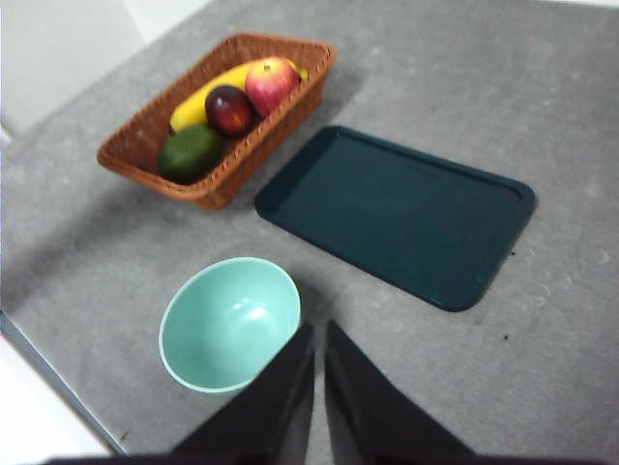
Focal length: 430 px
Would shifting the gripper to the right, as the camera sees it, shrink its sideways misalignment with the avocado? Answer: no
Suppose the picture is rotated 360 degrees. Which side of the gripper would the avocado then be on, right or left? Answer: left
